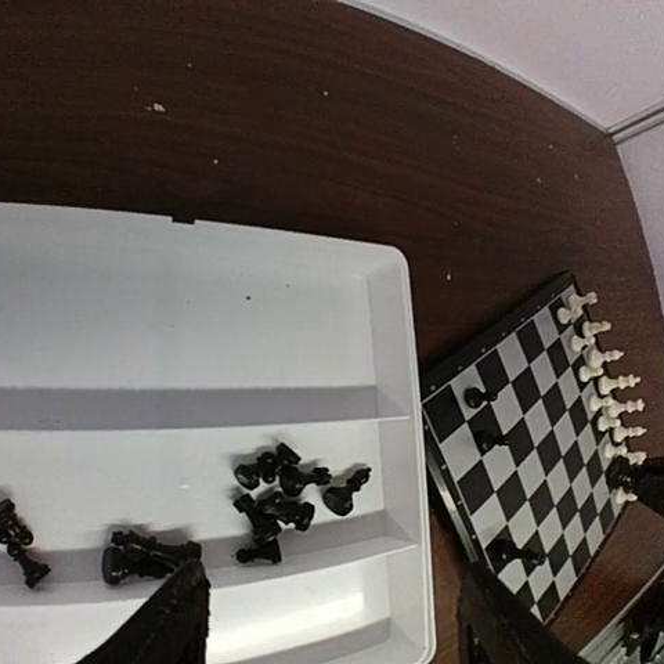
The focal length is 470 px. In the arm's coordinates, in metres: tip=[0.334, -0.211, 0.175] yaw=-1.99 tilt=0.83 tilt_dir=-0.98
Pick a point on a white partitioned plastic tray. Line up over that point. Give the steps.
White partitioned plastic tray: at (91, 360)
Spot straight below the gripper: (182, 513)
Error right in the picture ≈ -0.053 m
Error up in the picture ≈ 0.078 m
Picture right, in the arm's axes = (cos(yaw), sin(yaw)) = (cos(-1.99), sin(-1.99)) = (-0.407, -0.913)
Picture up, in the arm's axes = (-sin(yaw), cos(yaw)) = (0.913, -0.407)
Move = error right × picture right + error up × picture up = -0.053 × (-0.407, -0.913) + 0.078 × (0.913, -0.407) = (0.093, 0.017) m
Goal = tip + move = (0.334, -0.211) + (0.093, 0.017) = (0.427, -0.194) m
Distance to move = √(0.093² + 0.017²) = 0.095 m
Already lined up (within 0.02 m)? 0.095 ≥ 0.02, so no
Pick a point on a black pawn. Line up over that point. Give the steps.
Black pawn: at (338, 497)
Spot straight below the gripper: (182, 513)
Error right in the picture ≈ 0.090 m
Error up in the picture ≈ 0.010 m
Picture right, in the arm's axes = (cos(yaw), sin(yaw)) = (cos(-1.99), sin(-1.99)) = (-0.407, -0.913)
Picture up, in the arm's axes = (-sin(yaw), cos(yaw)) = (0.913, -0.407)
Move = error right × picture right + error up × picture up = 0.090 × (-0.407, -0.913) + 0.010 × (0.913, -0.407) = (-0.027, -0.086) m
Goal = tip + move = (0.334, -0.211) + (-0.027, -0.086) = (0.307, -0.297) m
Distance to move = √((-0.027)² + (-0.086)²) = 0.090 m
Already lined up (within 0.02 m)? 0.090 ≥ 0.02, so no
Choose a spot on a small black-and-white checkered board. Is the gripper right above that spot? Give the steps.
Small black-and-white checkered board: at (534, 491)
Spot straight below the gripper: (182, 513)
Error right in the picture ≈ 0.283 m
Error up in the picture ≈ 0.000 m
Picture right, in the arm's axes = (cos(yaw), sin(yaw)) = (cos(-1.99), sin(-1.99)) = (-0.407, -0.913)
Picture up, in the arm's axes = (-sin(yaw), cos(yaw)) = (0.913, -0.407)
Move = error right × picture right + error up × picture up = 0.283 × (-0.407, -0.913) + 0.000 × (0.913, -0.407) = (-0.115, -0.258) m
Goal = tip + move = (0.334, -0.211) + (-0.115, -0.258) = (0.219, -0.469) m
Distance to move = √((-0.115)² + (-0.258)²) = 0.282 m
Lined up (within 0.02 m)? 0.282 ≥ 0.02, so no
